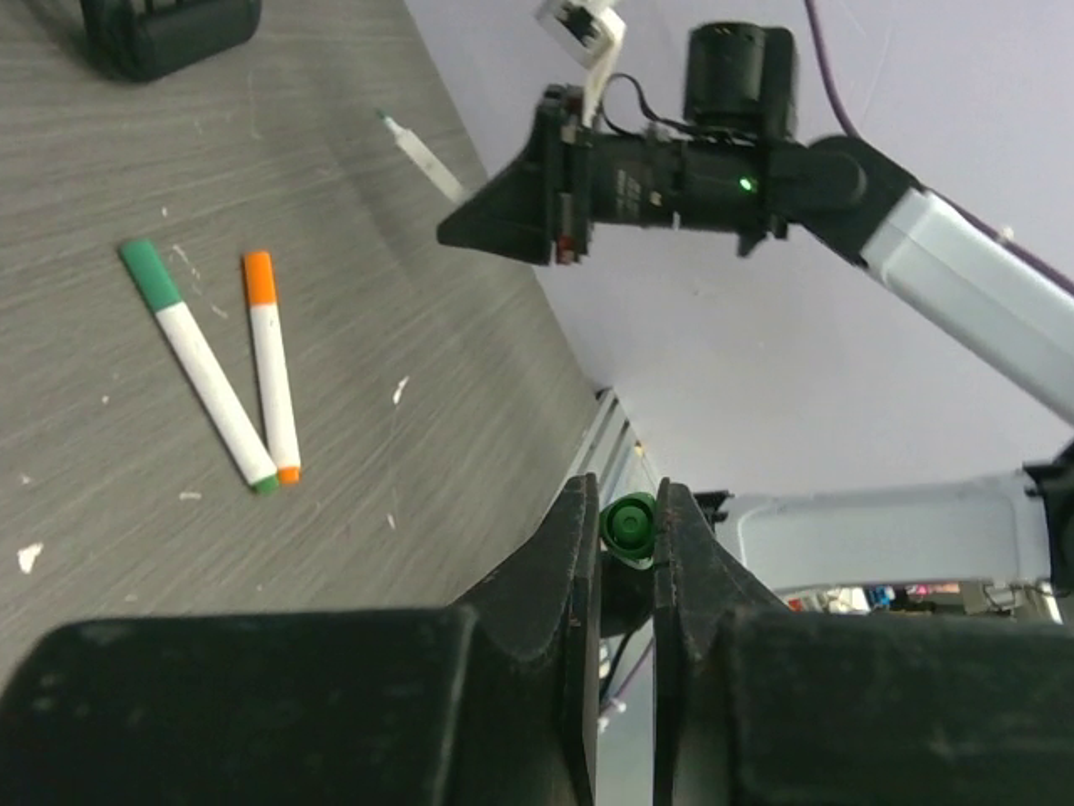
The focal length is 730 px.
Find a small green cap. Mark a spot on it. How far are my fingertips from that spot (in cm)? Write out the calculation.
Where the fingertips would meet: at (622, 494), depth ≈ 14.9 cm
Small green cap: at (138, 252), depth ≈ 31.1 cm
Ahead = object depth − fingertip depth = 31.1 − 14.9 = 16.2 cm
Right of the fingertips ≈ -21.2 cm
Down from the fingertips ≈ -8.5 cm
Total distance = √(ahead² + right² + down²) = √(16.2² + (-21.2)² + (-8.5)²) = 28.0 cm
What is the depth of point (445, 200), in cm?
59.3
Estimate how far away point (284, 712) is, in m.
0.031
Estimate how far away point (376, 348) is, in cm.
45.4
